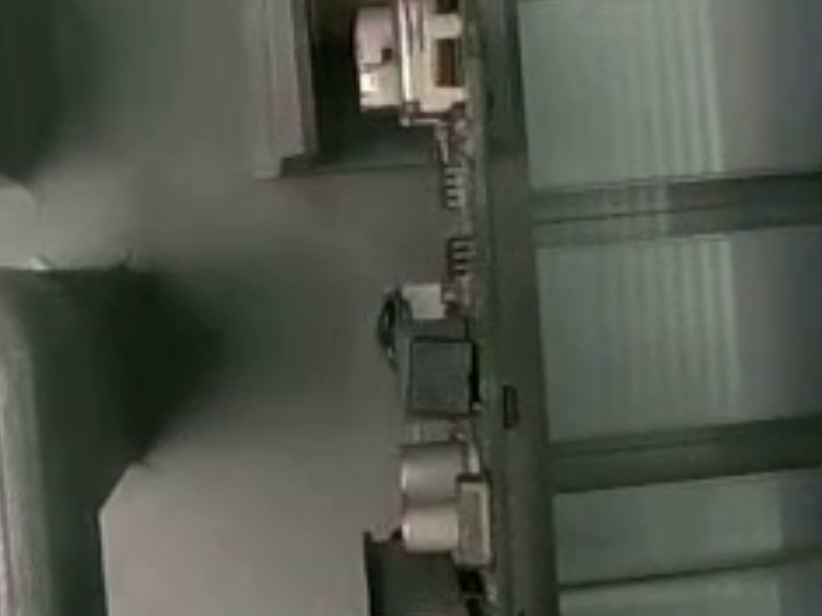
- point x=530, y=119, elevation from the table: 0.0 centimeters
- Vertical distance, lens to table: 21.6 centimeters
